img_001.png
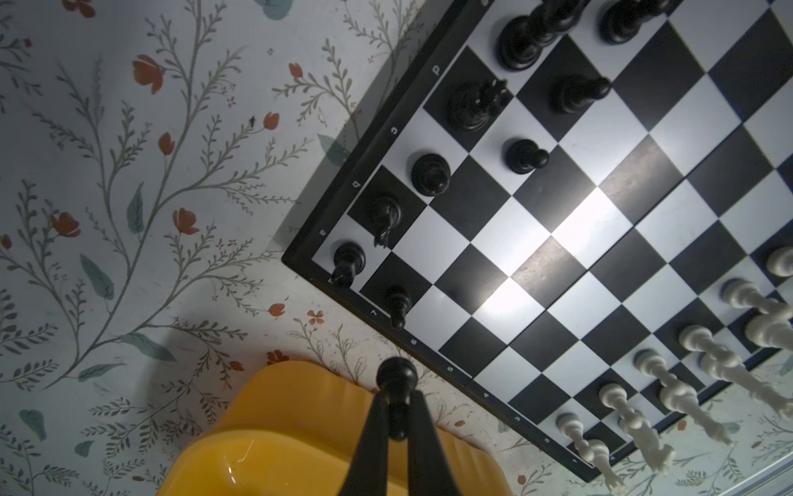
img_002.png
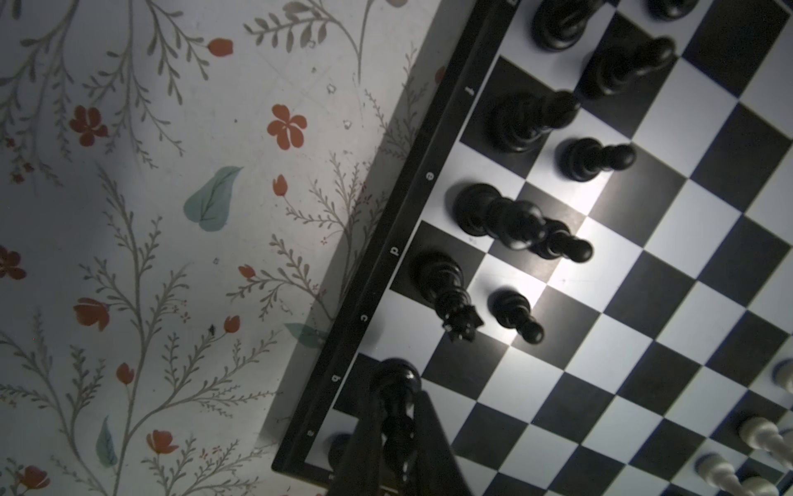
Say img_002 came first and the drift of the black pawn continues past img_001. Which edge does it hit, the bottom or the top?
the top
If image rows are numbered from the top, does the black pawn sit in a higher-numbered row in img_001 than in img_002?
no
